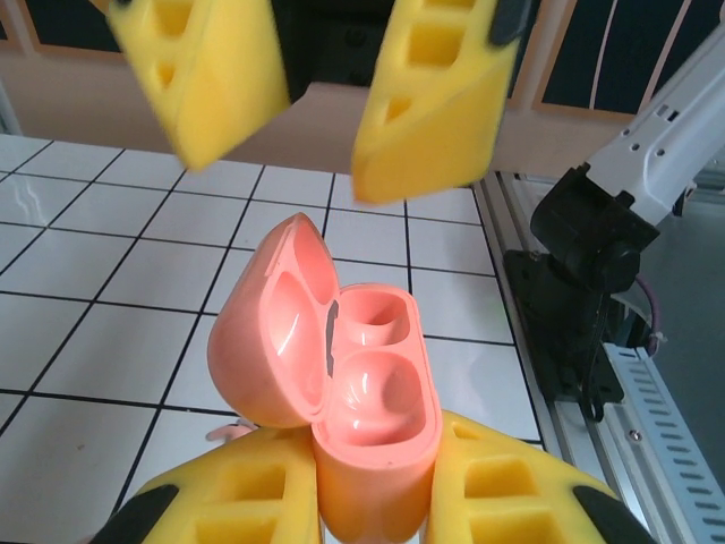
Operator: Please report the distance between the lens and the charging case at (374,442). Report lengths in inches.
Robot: Around 2.9 in.
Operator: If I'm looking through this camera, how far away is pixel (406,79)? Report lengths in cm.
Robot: Around 8.7 cm.
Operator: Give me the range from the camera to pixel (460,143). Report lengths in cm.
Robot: Around 9.5 cm.
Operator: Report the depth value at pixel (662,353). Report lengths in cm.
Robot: Around 44.1 cm.
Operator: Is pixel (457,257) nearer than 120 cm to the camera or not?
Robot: Yes.
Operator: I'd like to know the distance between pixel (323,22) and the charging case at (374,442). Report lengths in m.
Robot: Around 0.130 m.
